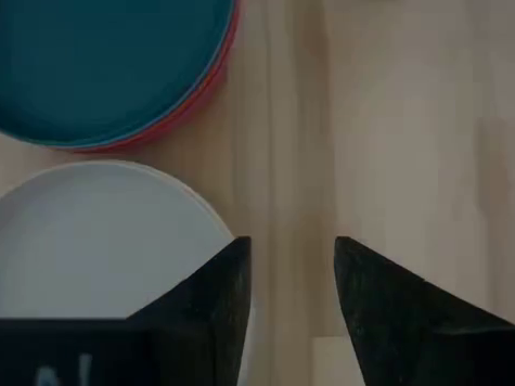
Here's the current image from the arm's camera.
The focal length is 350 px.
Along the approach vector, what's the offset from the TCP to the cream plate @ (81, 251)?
0.110 meters along the approach axis.
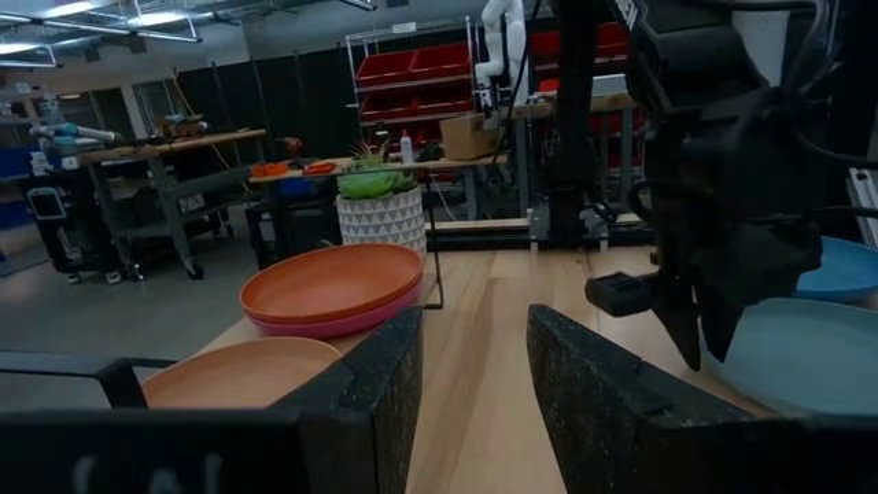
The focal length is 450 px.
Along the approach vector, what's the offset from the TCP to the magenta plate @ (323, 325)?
0.283 meters along the approach axis.
